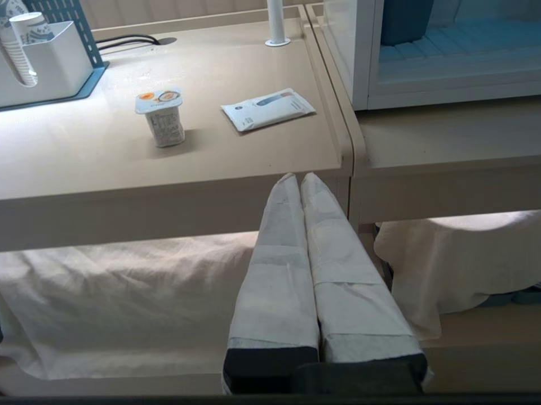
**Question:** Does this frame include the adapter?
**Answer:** no

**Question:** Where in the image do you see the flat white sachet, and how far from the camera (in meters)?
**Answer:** 268,108, 0.57 m

